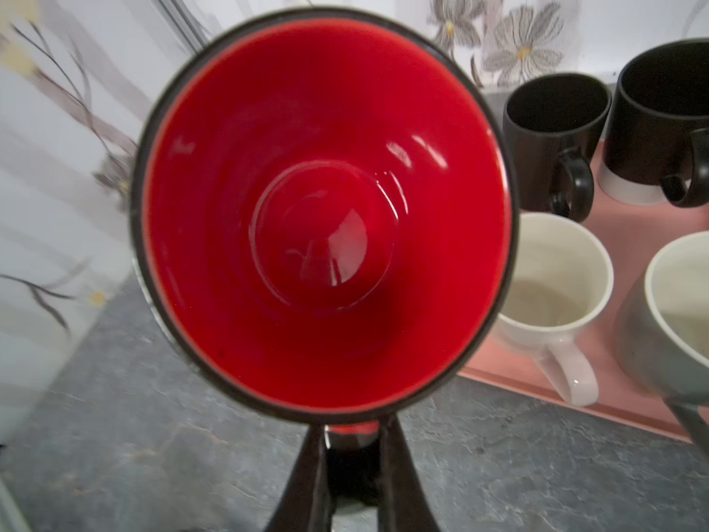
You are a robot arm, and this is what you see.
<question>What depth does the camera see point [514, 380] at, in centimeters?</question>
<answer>I'd estimate 26 centimeters.</answer>
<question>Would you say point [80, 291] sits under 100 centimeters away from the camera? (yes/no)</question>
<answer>Yes</answer>
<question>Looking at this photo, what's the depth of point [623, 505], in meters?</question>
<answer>I'd say 0.21 meters.</answer>
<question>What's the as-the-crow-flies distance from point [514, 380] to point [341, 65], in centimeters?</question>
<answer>Around 27 centimeters.</answer>
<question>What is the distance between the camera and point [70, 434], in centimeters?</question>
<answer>That's 42 centimeters.</answer>
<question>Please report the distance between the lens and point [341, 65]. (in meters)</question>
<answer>That's 0.08 meters.</answer>
